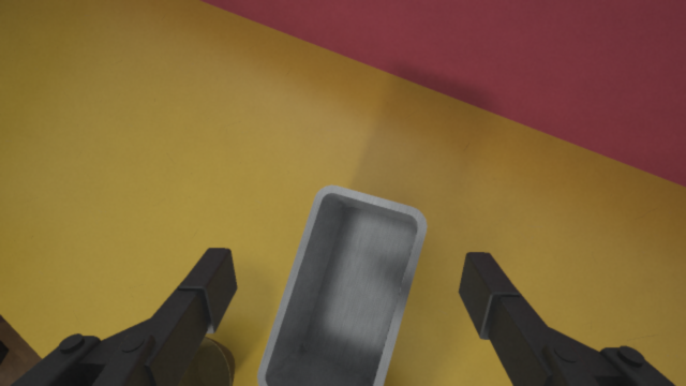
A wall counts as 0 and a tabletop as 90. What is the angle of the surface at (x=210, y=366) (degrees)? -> 90
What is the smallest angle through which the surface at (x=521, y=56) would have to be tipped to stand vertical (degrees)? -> 0
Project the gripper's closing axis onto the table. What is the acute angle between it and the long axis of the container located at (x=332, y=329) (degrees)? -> 73
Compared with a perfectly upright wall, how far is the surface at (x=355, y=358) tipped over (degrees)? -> 90
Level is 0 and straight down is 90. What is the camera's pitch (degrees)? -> 74
